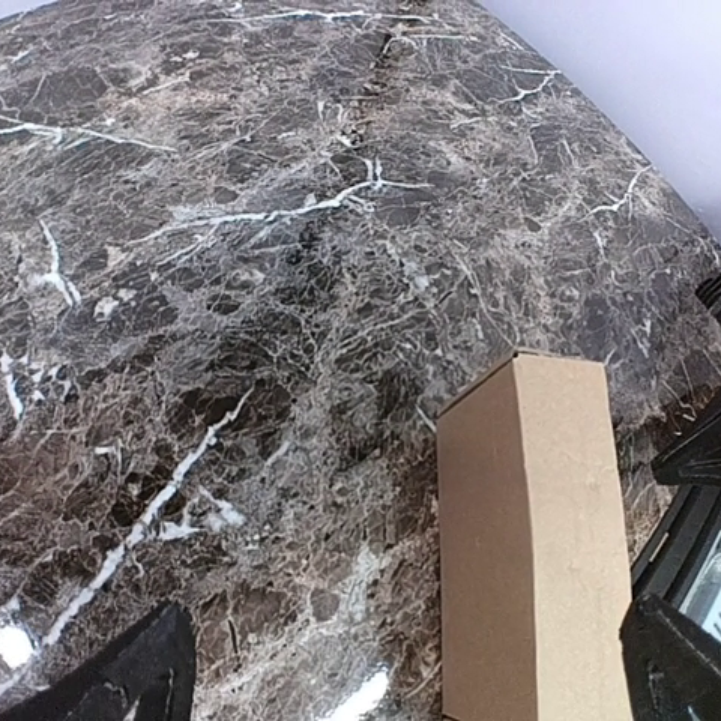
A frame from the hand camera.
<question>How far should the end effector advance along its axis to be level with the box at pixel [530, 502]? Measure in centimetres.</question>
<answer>10.0 centimeters</answer>
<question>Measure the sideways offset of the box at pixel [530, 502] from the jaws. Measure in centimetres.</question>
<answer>Right 4.9 centimeters</answer>
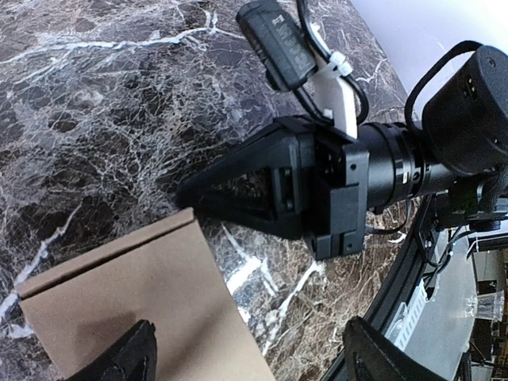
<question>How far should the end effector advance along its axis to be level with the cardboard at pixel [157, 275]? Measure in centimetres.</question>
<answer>2.3 centimeters</answer>
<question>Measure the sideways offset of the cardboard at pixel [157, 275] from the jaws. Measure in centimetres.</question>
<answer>Left 4.1 centimeters</answer>
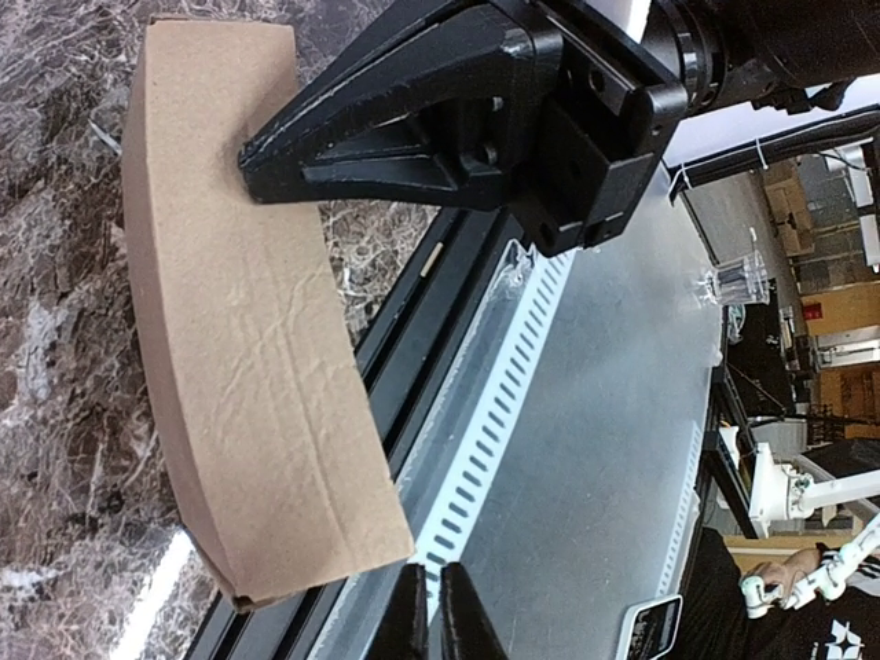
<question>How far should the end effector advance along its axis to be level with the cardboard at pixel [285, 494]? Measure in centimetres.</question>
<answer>2.6 centimeters</answer>
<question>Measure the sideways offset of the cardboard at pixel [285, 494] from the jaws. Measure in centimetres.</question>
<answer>Left 4.0 centimeters</answer>
